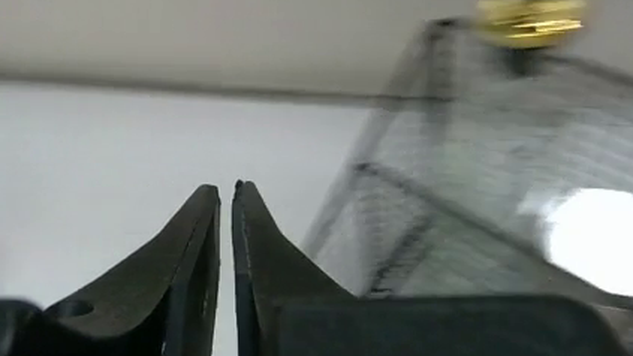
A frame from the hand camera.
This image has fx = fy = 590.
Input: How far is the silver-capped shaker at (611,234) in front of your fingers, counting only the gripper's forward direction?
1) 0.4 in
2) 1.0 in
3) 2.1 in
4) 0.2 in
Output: 3
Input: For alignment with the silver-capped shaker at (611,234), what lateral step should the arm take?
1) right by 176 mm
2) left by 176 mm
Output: 1
